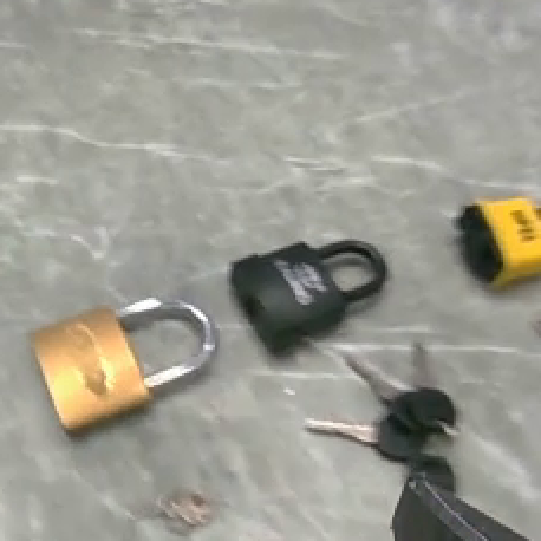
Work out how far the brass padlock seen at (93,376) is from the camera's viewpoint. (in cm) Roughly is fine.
50cm
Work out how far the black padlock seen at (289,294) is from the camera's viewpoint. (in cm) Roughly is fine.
52cm
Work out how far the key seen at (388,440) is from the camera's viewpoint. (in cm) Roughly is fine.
50cm
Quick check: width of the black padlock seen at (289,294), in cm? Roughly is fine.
5cm
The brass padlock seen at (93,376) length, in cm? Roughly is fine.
10cm
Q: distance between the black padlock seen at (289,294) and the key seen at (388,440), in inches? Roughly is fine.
4in
